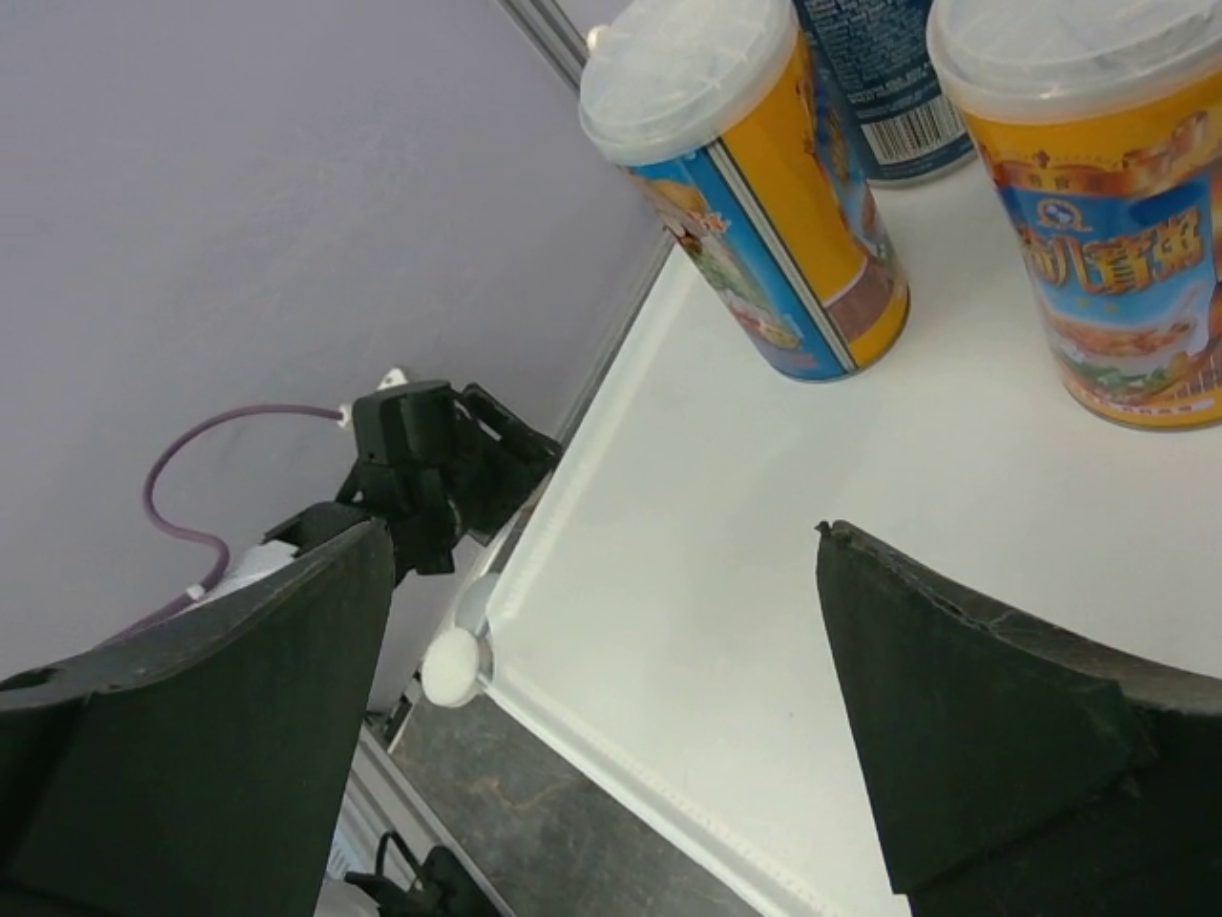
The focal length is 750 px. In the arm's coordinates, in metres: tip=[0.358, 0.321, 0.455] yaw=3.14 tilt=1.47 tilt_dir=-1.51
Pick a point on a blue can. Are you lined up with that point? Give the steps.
Blue can: at (905, 132)
Spot straight below the gripper: (838, 693)
Error right in the image ≈ 0.075 m
Error up in the image ≈ 0.194 m
Image right, in the arm's axes = (cos(yaw), sin(yaw)) = (cos(3.14), sin(3.14)) = (-1.000, 0.002)
Image up, in the arm's axes = (-sin(yaw), cos(yaw)) = (-0.002, -1.000)
Move = error right × image right + error up × image up = 0.075 × (-1.000, 0.002) + 0.194 × (-0.002, -1.000) = (-0.075, -0.194) m
Goal = tip + move = (0.358, 0.321) + (-0.075, -0.194) = (0.283, 0.127) m
Distance to move = √((-0.075)² + (-0.194)²) = 0.208 m
Lined up (within 0.02 m)? 0.208 ≥ 0.02, so no
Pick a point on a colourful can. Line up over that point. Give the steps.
Colourful can: at (701, 96)
Spot straight below the gripper: (838, 693)
Error right in the image ≈ 0.035 m, ignoring height (the point only appears left of the landing spot because of the viewpoint)
Error up in the image ≈ 0.115 m
Image right, in the arm's axes = (cos(yaw), sin(yaw)) = (cos(3.14), sin(3.14)) = (-1.000, 0.002)
Image up, in the arm's axes = (-sin(yaw), cos(yaw)) = (-0.002, -1.000)
Move = error right × image right + error up × image up = 0.035 × (-1.000, 0.002) + 0.115 × (-0.002, -1.000) = (-0.035, -0.115) m
Goal = tip + move = (0.358, 0.321) + (-0.035, -0.115) = (0.323, 0.206) m
Distance to move = √((-0.035)² + (-0.115)²) = 0.120 m
Lined up before moving (within 0.02 m)? 0.120 ≥ 0.02, so no
